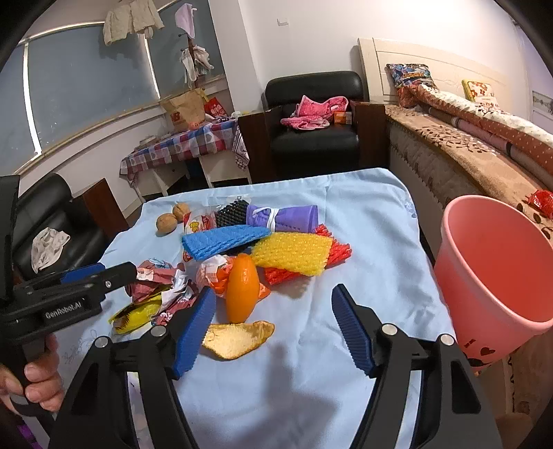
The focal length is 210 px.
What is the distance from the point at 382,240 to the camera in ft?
0.759

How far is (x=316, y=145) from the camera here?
1156 mm

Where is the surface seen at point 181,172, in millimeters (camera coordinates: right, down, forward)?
(-938, -625, 1931)

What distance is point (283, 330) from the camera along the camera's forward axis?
17.4 cm

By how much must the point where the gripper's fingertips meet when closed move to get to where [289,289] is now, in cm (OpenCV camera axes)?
(1.3, 1.9, 8.0)

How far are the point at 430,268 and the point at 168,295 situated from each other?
0.266m

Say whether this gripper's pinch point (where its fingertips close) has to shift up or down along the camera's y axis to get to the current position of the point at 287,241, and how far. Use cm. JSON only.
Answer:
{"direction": "up", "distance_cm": 3.0}

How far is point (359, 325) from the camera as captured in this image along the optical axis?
77mm

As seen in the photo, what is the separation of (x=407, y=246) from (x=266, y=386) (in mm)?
199

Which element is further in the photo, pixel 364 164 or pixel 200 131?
pixel 200 131

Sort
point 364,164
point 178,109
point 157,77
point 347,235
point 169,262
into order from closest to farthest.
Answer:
point 347,235, point 169,262, point 364,164, point 178,109, point 157,77

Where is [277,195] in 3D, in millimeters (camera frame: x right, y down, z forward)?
(3, -63, 340)

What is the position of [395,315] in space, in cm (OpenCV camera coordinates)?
(10.5, 7.1, 15.5)

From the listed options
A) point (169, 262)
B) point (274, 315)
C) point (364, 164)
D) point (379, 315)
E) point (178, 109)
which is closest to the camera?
point (379, 315)

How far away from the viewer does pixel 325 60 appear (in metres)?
1.317

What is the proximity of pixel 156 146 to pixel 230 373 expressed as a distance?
1.768 metres

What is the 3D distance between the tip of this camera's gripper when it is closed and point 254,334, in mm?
62

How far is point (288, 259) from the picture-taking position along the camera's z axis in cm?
19.6

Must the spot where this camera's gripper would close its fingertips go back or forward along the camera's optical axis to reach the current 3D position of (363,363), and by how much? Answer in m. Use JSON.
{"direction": "back", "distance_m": 0.065}

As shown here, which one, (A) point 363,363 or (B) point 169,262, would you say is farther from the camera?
(B) point 169,262

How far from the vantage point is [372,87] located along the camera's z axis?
4.158 feet

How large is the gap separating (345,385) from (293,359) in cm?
4.7

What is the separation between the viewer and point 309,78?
4.421ft

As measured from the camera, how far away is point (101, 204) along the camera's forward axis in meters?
0.834

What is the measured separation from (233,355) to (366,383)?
110 millimetres

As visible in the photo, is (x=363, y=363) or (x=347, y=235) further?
(x=347, y=235)

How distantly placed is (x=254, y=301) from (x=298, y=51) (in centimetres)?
198.5
